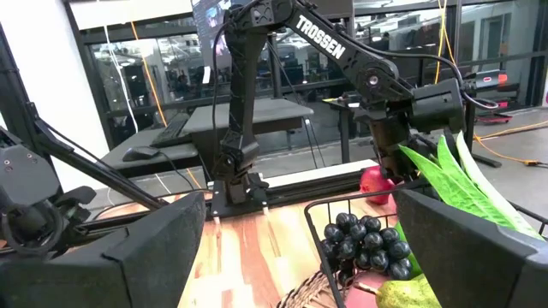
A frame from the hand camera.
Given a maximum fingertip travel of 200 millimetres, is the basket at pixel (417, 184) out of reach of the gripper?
Yes
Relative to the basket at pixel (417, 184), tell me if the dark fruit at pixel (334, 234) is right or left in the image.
Left
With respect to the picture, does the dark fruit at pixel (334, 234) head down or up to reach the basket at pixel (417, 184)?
Up
